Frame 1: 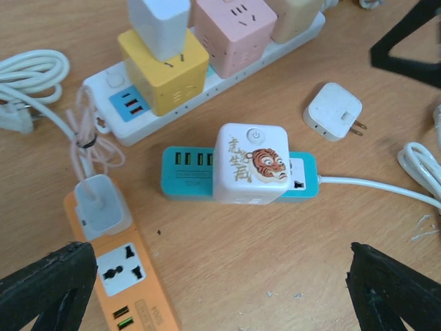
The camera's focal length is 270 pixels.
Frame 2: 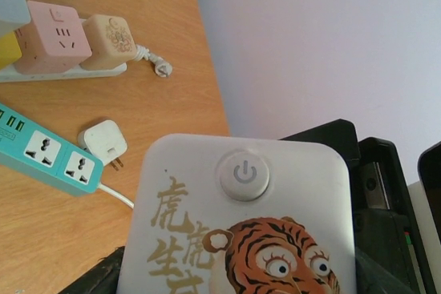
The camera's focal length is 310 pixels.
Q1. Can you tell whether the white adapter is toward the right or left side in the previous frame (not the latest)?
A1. right

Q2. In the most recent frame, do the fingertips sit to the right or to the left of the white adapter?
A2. right

